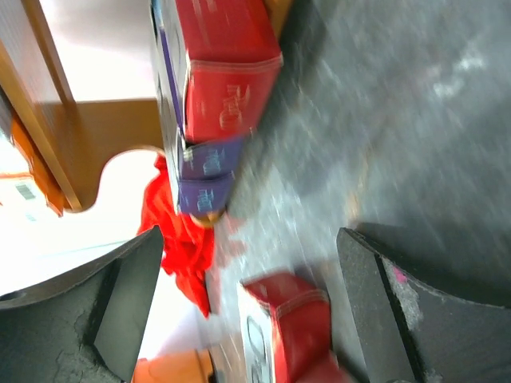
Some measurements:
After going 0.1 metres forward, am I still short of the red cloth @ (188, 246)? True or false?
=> True.
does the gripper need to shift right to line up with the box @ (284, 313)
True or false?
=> True.
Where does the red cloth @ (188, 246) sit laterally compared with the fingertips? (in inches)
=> Should be 4.3 inches to the left.
